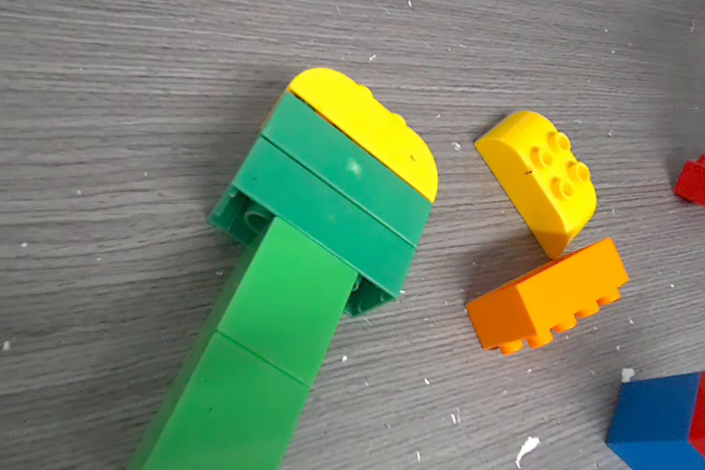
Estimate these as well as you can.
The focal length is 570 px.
- the orange brick located at [561, 293] width: 25 millimetres
- the orange brick located at [561, 293] longest visible dimension: 68 millimetres
- range to the orange brick located at [561, 293]: 217 millimetres
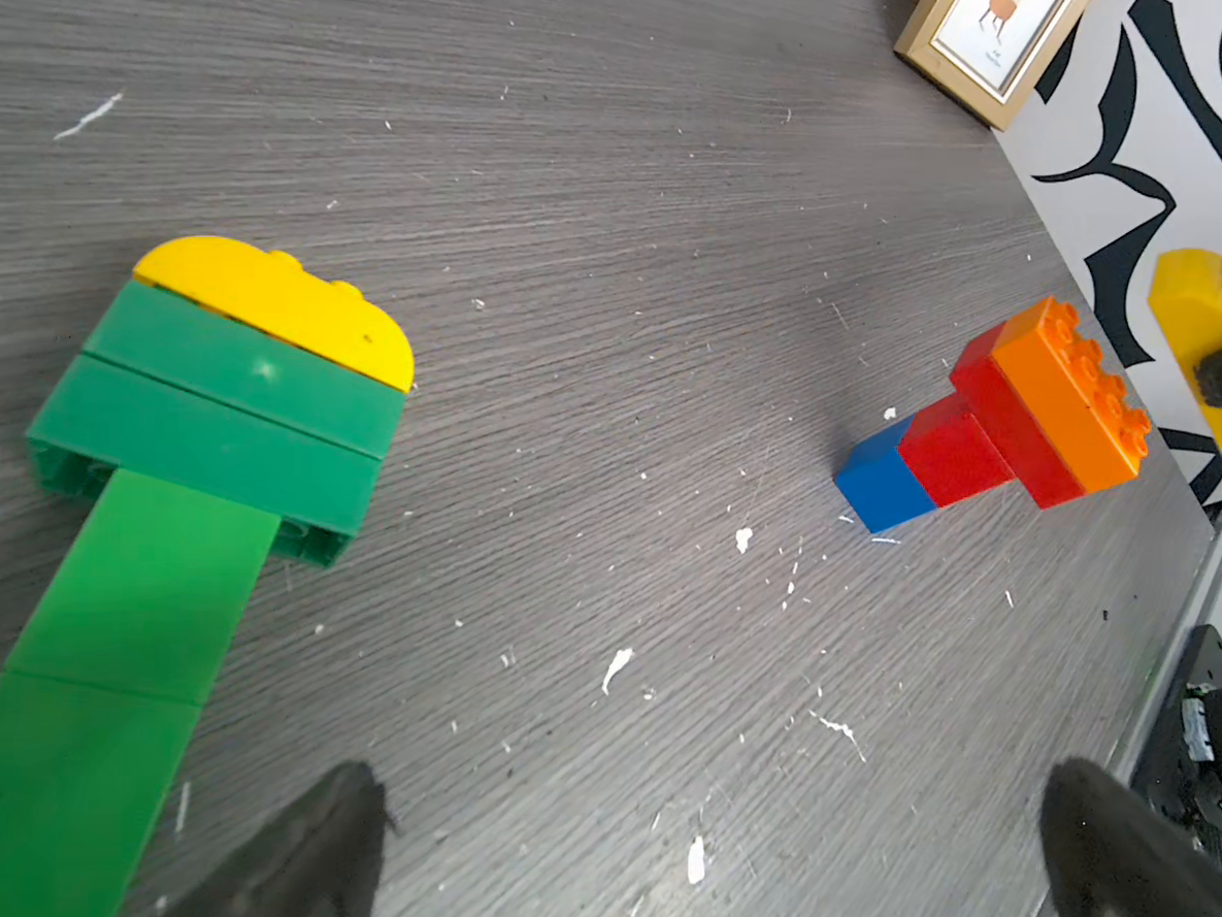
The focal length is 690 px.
- the lego located at [947, 448] width: 34 millimetres
- range to the orange brick: 246 millimetres
